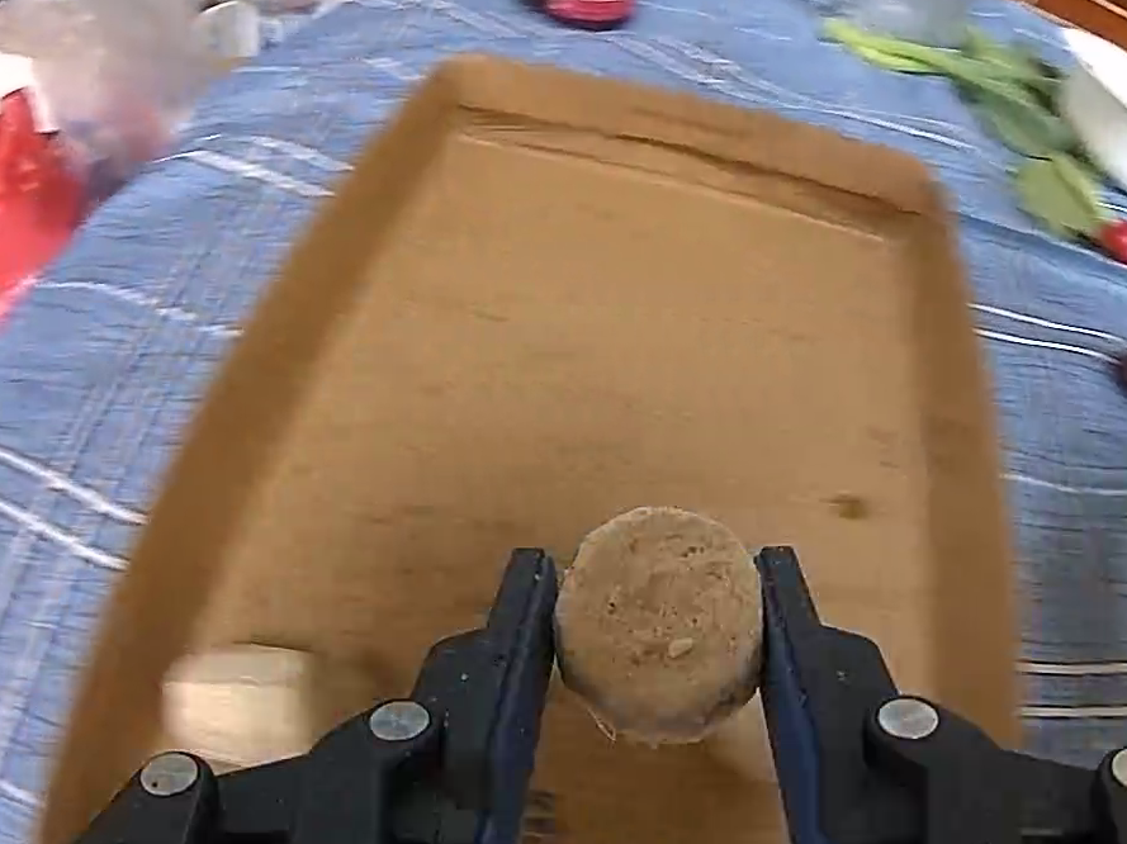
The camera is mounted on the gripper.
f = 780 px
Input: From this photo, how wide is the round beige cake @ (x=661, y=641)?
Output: 2.7 centimetres
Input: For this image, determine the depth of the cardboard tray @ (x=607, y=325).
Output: 25.4 centimetres
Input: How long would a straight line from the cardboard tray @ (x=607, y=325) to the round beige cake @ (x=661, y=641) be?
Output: 16.7 centimetres
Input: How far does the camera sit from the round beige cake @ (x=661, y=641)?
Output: 9.5 centimetres
